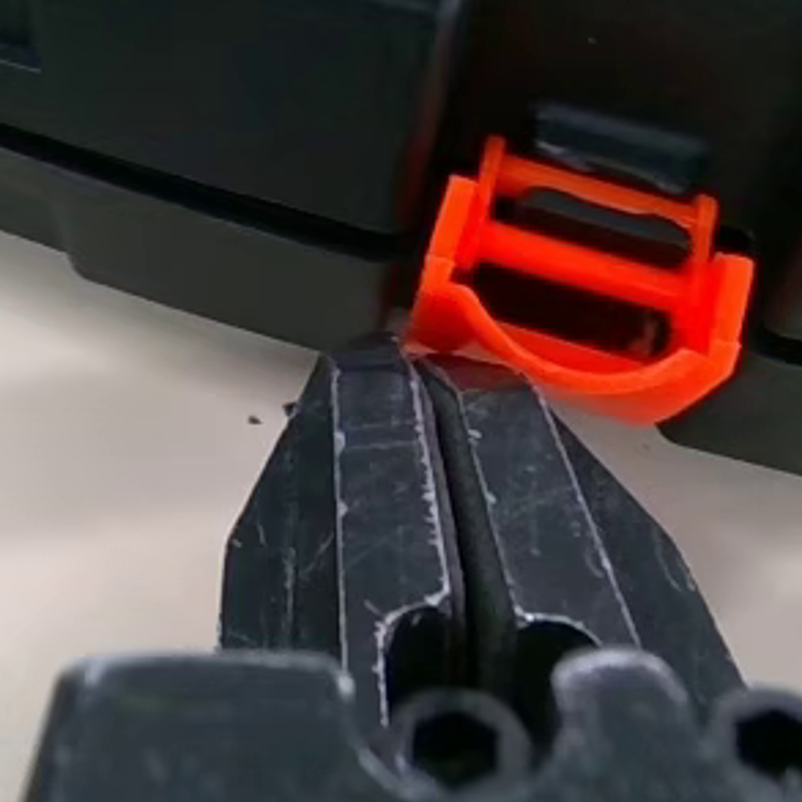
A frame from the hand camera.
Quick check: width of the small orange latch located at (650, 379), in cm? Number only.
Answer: 2.9
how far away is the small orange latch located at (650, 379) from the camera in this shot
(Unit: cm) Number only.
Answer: 9.6
